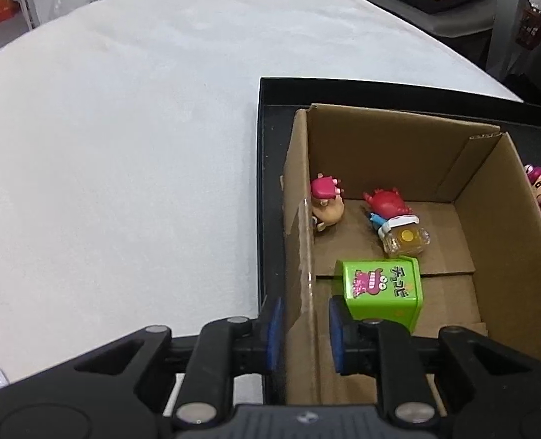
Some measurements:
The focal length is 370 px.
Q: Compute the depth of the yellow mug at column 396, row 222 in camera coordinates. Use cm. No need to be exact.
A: 25
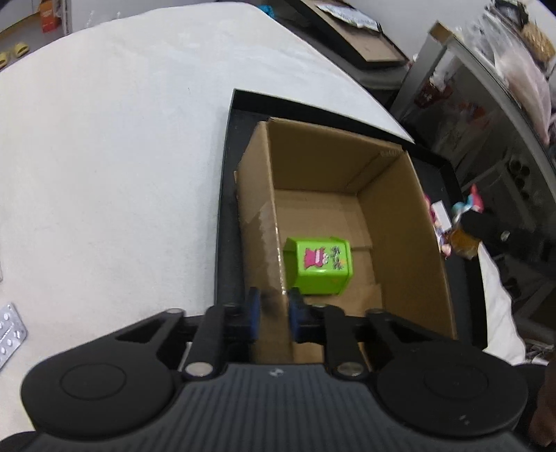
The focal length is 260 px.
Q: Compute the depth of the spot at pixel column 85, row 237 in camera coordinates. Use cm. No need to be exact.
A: 19
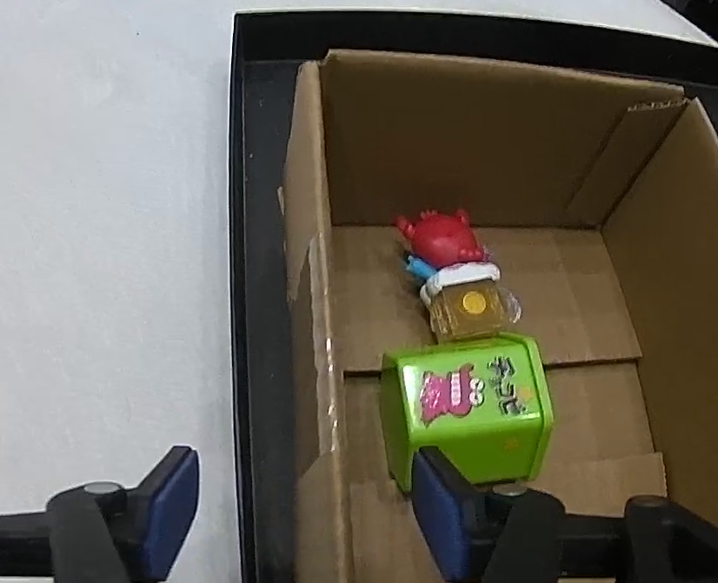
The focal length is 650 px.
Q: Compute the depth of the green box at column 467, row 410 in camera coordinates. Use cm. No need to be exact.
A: 20
